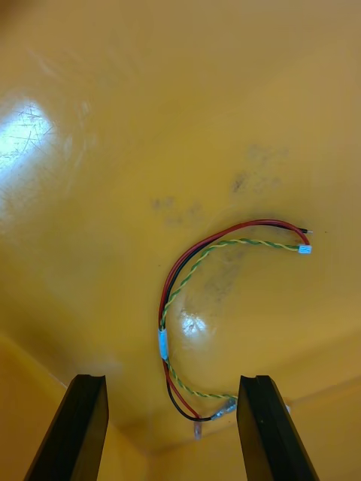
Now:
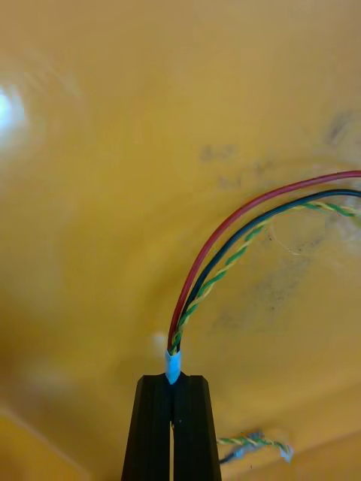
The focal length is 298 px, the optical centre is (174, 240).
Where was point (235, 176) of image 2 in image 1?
[177, 217]
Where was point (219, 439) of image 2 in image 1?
[200, 399]
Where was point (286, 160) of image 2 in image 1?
[208, 204]
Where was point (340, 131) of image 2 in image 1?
[241, 184]
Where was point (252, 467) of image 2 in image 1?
[230, 423]
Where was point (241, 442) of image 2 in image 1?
[217, 402]
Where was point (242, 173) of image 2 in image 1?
[181, 214]
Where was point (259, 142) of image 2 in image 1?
[189, 195]
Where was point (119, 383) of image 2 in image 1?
[121, 354]
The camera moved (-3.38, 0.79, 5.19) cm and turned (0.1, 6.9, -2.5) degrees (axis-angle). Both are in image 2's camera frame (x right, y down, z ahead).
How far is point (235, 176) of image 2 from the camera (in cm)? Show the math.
In image 1: (177, 217)
Lens distortion: small
Without the rotation = (177, 217) rotated by (-0.1, -6.9, 2.5) degrees = (142, 217)
Shift in x = 142 - 235 = -93 px
Pixels from centre = 142 - 174 = -32 px
Depth = (focal length * move right - pixels from centre * move ahead) / shift = (298 * (-3.38) - (-32) * 5.19) / (-93) = (-1007.24 - (-166.08)) / (-93) = -841.16 / (-93) = 9.0 cm
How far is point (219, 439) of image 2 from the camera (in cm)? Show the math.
In image 1: (200, 399)
Lens distortion: small
Without the rotation = (200, 399) rotated by (-0.1, -6.9, 2.5) degrees = (157, 400)
Shift in x = 157 - 219 = -62 px
Pixels from centre = 157 - 174 = -17 px
Depth = (focal length * move right - pixels from centre * move ahead) / shift = (298 * (-3.38) - (-17) * 5.19) / (-62) = (-1007.24 - (-88.23)) / (-62) = -919.01 / (-62) = 14.8 cm
